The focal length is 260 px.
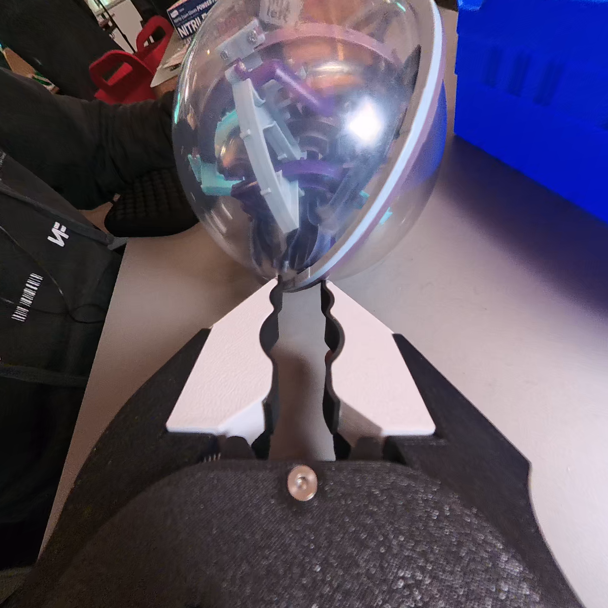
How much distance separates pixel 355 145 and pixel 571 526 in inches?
7.30

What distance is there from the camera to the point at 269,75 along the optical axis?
0.109m

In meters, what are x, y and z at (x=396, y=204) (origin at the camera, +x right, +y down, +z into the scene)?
(0.041, -0.044, 0.113)

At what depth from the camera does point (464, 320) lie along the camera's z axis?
0.540ft

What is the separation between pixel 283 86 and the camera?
0.355ft

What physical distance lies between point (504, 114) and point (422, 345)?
7.46 inches

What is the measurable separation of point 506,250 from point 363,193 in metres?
0.138

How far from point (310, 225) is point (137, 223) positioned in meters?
0.311

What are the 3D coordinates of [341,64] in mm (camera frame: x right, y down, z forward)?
(15, -98, 105)

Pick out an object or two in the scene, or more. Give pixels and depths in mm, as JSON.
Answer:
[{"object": "maze ball", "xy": [309, 141], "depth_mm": 110}]

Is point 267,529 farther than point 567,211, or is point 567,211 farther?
point 567,211

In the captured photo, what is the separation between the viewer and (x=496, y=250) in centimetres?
18.2

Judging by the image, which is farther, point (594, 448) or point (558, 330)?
point (558, 330)

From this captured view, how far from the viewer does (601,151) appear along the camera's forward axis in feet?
0.488

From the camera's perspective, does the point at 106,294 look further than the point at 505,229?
Yes

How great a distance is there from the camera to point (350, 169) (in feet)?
0.354

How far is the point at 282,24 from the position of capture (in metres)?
0.109

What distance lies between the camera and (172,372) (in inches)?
3.04
